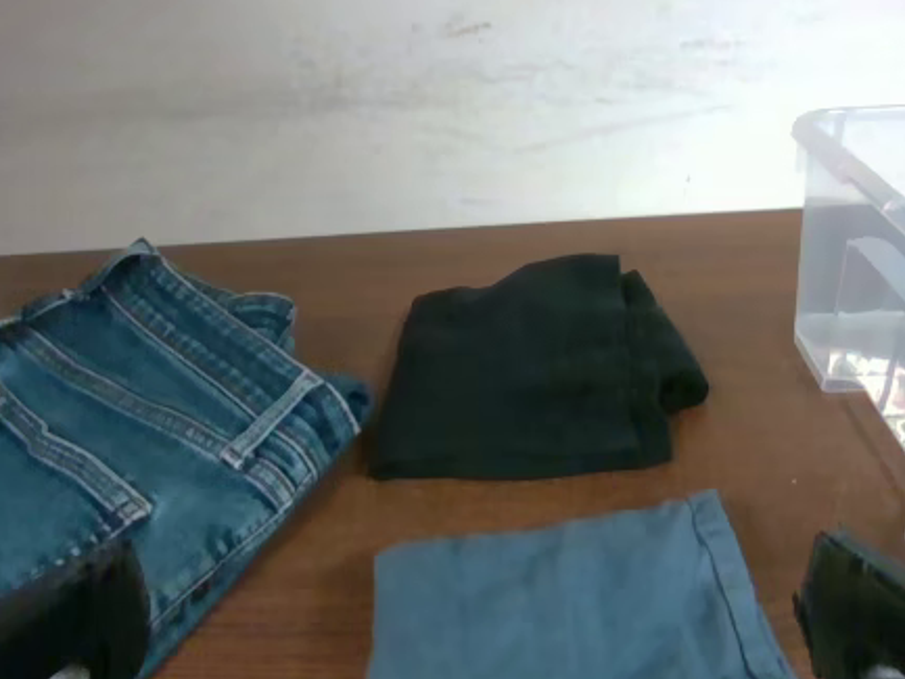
the black garment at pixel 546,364 ahead of fingertips along the gripper's axis - 28.1 cm
the black garment offset left or right of the gripper - right 3.8 cm
jaw tips to the blue cloth at pixel 588,613 forward along the gripper's axis - 9.8 cm
the blue cloth at pixel 588,613 sideways correction - right 3.8 cm
the blue cloth at pixel 588,613 above/below tool axis (wrist cam) - down 11.9 cm
